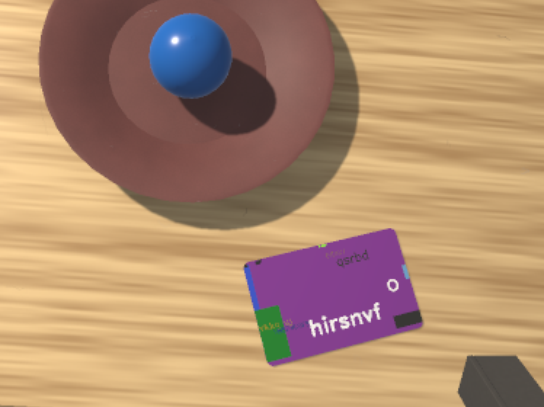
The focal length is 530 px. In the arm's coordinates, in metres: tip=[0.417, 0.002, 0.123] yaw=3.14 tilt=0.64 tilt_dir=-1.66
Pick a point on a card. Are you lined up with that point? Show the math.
Card: at (332, 295)
Where the gripper would land, going straight down: (175, 319)
Offset right in the image ≈ 0.083 m
Offset up in the image ≈ 0.012 m
Image right, in the arm's axes = (cos(yaw), sin(yaw)) = (cos(3.14), sin(3.14)) = (-1.000, 0.002)
Image up, in the arm's axes = (-sin(yaw), cos(yaw)) = (-0.002, -1.000)
Move = offset right · image right + offset up · image up = 0.083 · (-1.000, 0.002) + 0.012 · (-0.002, -1.000) = (-0.083, -0.012) m
Target = tip + move = (0.417, 0.002) + (-0.083, -0.012) = (0.334, -0.010) m
Distance to move = √((-0.083)² + (-0.012)²) = 0.084 m
Lined up (within 0.02 m)? 0.084 ≥ 0.02, so no
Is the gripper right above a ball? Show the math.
Ball: at (191, 55)
Where the gripper would land, going straight down: (175, 319)
Offset right in the image ≈ 0.006 m
Offset up in the image ≈ 0.125 m
Image right, in the arm's axes = (cos(yaw), sin(yaw)) = (cos(3.14), sin(3.14)) = (-1.000, 0.002)
Image up, in the arm's axes = (-sin(yaw), cos(yaw)) = (-0.002, -1.000)
Move = offset right · image right + offset up · image up = 0.006 · (-1.000, 0.002) + 0.125 · (-0.002, -1.000) = (-0.006, -0.125) m
Target = tip + move = (0.417, 0.002) + (-0.006, -0.125) = (0.411, -0.123) m
Distance to move = √((-0.006)² + (-0.125)²) = 0.125 m
Lined up (within 0.02 m)? 0.125 ≥ 0.02, so no
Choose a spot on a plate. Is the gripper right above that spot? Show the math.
Plate: at (157, 124)
Where the gripper would land, going straight down: (175, 319)
Offset right in the image ≈ -0.010 m
Offset up in the image ≈ 0.104 m
Image right, in the arm's axes = (cos(yaw), sin(yaw)) = (cos(3.14), sin(3.14)) = (-1.000, 0.002)
Image up, in the arm's axes = (-sin(yaw), cos(yaw)) = (-0.002, -1.000)
Move = offset right · image right + offset up · image up = -0.010 · (-1.000, 0.002) + 0.104 · (-0.002, -1.000) = (0.010, -0.104) m
Target = tip + move = (0.417, 0.002) + (0.010, -0.104) = (0.427, -0.102) m
Distance to move = √(0.010² + (-0.104)²) = 0.104 m
Lined up (within 0.02 m)? 0.104 ≥ 0.02, so no
